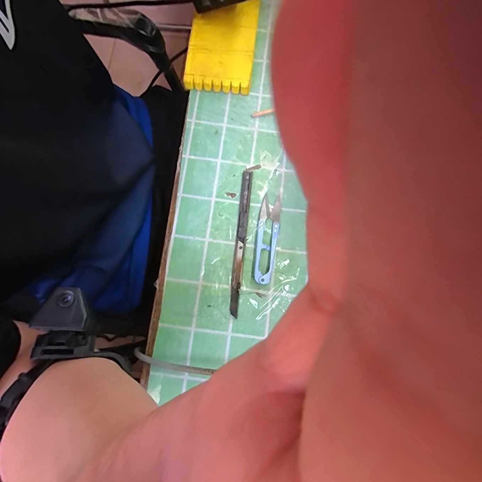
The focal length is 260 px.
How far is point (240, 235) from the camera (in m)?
0.285
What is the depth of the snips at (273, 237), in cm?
28.8
